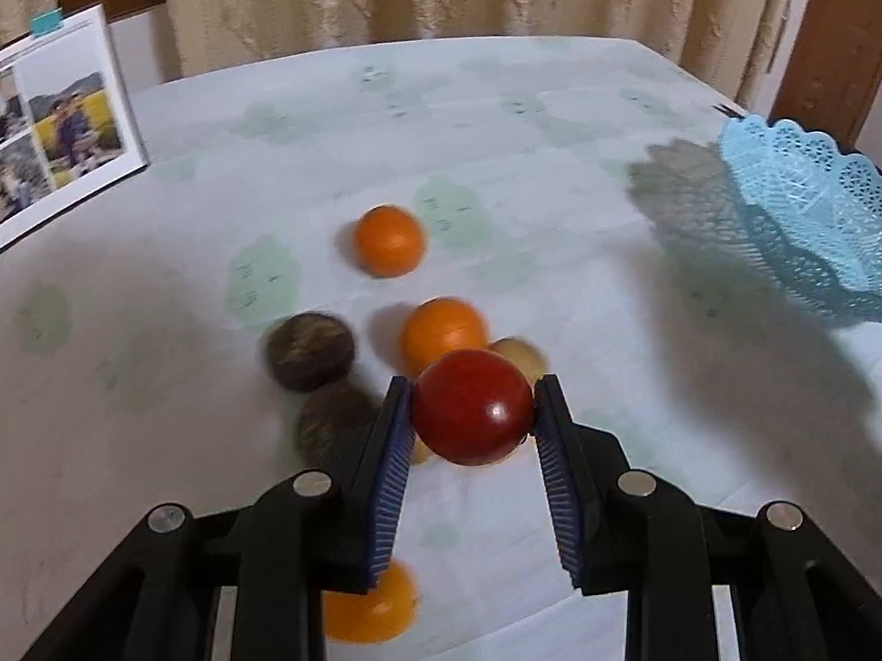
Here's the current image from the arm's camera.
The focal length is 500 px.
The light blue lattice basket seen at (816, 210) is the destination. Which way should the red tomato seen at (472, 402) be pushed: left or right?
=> right
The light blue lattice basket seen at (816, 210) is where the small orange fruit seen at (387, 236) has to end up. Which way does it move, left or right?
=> right
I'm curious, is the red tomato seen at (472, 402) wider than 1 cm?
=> yes
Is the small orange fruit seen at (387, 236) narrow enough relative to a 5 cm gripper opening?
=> yes
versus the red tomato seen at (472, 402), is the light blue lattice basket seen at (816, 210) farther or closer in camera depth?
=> farther
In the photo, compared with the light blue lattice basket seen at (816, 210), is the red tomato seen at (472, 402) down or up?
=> down
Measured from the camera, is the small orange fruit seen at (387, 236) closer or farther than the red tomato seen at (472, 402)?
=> farther
